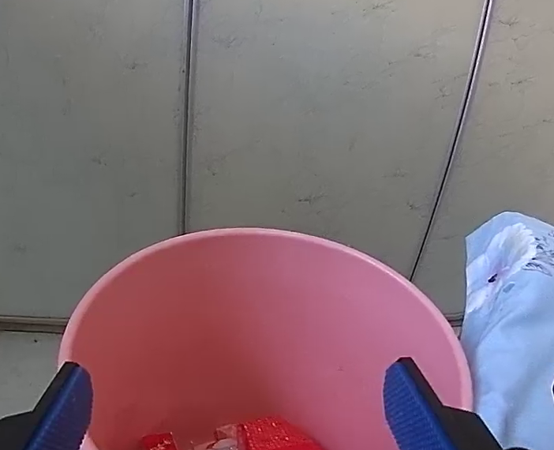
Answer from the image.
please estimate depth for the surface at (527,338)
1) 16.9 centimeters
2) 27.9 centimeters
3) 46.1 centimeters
2
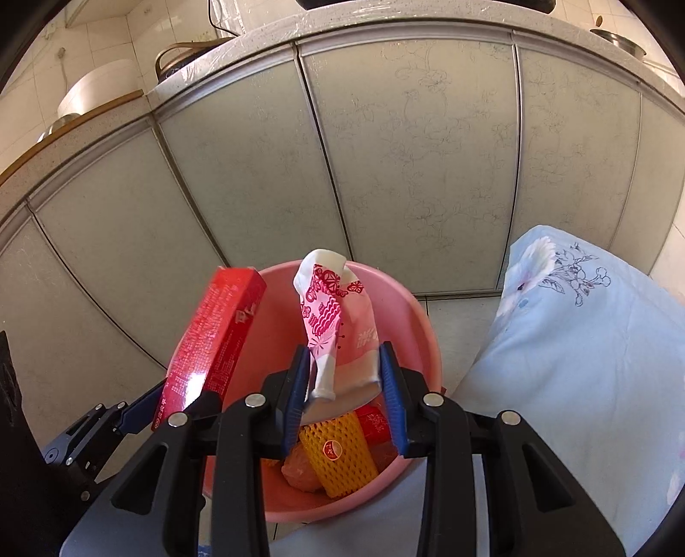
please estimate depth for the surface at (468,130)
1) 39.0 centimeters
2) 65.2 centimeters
1
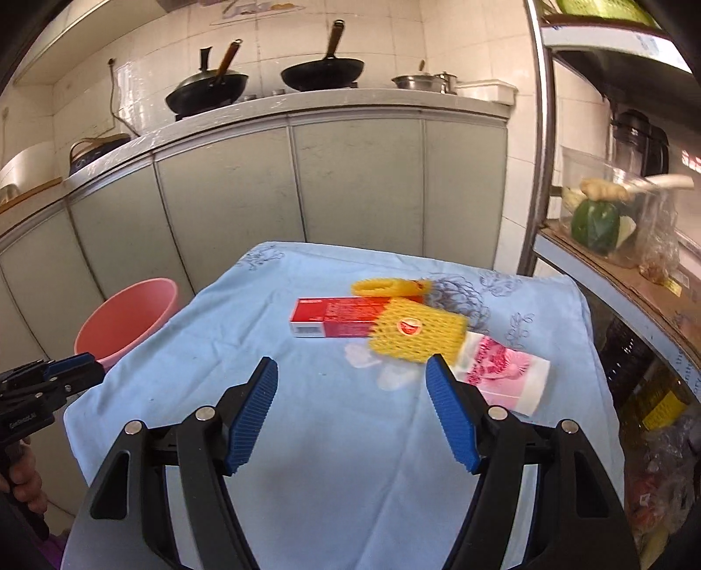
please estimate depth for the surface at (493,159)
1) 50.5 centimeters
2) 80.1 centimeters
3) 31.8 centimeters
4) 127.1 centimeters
2
